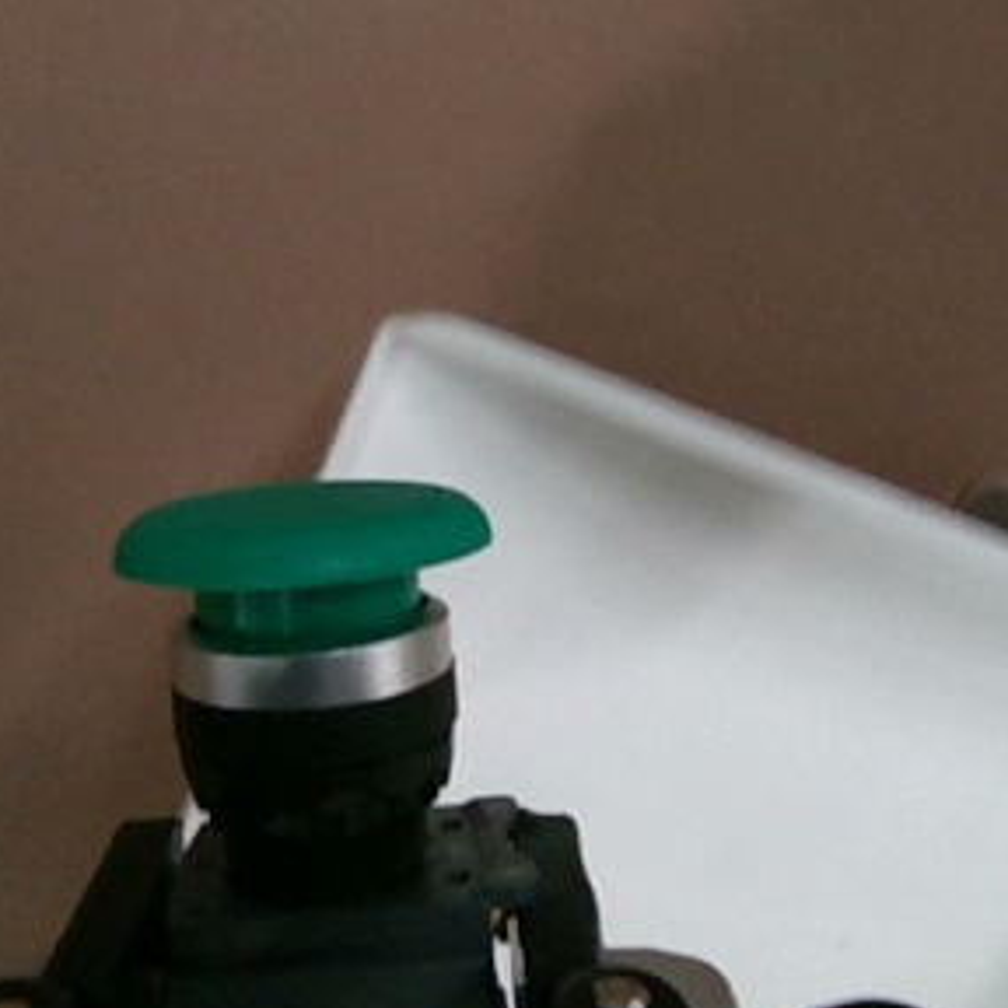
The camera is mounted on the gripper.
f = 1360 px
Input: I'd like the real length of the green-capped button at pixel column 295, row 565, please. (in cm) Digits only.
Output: 3.4
